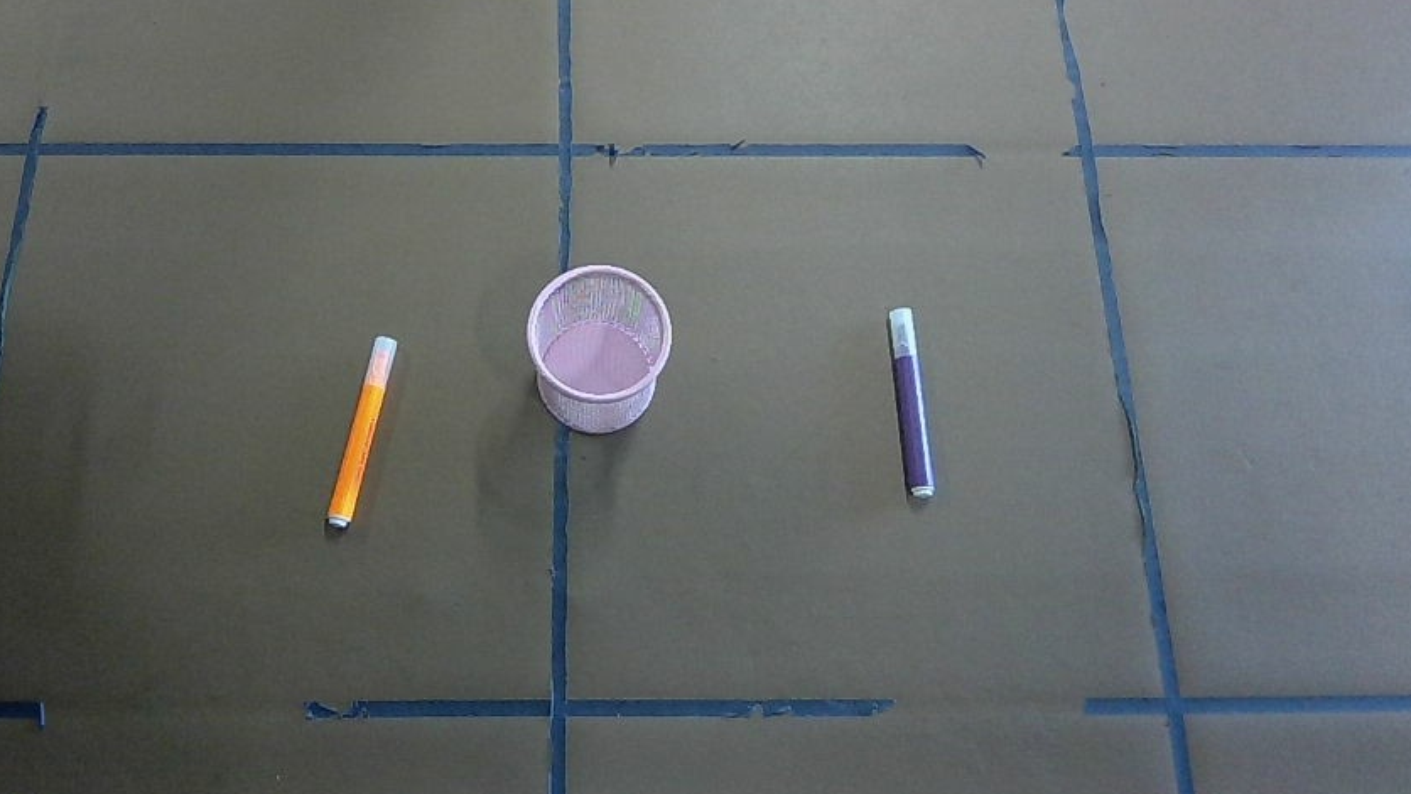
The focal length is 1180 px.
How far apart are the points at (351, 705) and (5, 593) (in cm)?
24.2
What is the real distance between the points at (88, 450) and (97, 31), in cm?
33.9
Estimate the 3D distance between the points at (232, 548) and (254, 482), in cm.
4.6
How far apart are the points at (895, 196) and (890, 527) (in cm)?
24.9
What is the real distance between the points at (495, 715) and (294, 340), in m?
0.295
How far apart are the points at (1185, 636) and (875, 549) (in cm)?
20.8
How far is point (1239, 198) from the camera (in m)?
0.890
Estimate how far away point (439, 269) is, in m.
0.861
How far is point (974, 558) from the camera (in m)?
0.794
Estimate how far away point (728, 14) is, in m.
0.942
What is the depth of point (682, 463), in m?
0.815
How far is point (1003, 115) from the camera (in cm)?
91.6
